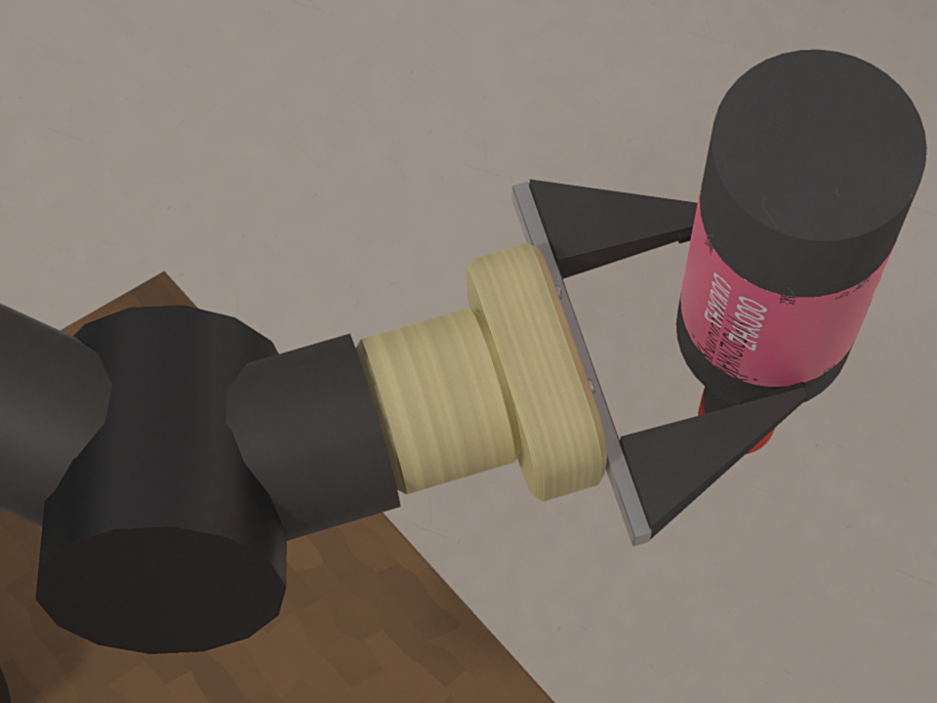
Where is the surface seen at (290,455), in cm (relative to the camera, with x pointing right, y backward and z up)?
(-5.5, -64.2, -3.2)

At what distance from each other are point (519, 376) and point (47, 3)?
1920 millimetres

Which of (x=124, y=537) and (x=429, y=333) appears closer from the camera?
(x=124, y=537)

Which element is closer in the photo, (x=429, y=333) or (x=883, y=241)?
(x=883, y=241)

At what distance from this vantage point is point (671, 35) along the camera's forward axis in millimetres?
2414

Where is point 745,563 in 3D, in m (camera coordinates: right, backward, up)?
(0.265, -1.980, -0.203)

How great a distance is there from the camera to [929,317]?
216.0 cm

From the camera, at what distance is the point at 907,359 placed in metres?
2.13

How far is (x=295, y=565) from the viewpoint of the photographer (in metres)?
0.95

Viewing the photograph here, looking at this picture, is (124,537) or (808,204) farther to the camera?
(124,537)

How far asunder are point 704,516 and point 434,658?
112.1 centimetres

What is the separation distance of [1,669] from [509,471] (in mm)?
1177

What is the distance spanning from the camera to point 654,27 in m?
2.42

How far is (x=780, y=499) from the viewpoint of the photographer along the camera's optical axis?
202.4 centimetres

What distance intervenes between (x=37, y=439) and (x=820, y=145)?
0.829 feet

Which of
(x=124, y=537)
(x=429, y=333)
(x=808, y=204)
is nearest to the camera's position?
(x=808, y=204)

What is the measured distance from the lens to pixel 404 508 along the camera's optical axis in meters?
2.02

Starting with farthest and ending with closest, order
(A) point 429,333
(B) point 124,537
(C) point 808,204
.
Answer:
1. (A) point 429,333
2. (B) point 124,537
3. (C) point 808,204

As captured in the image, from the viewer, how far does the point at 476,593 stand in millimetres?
1962

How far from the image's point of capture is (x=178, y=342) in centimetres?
65.4

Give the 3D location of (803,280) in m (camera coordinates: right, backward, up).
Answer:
(0.096, -0.594, 0.020)

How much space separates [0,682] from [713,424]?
1.214 ft
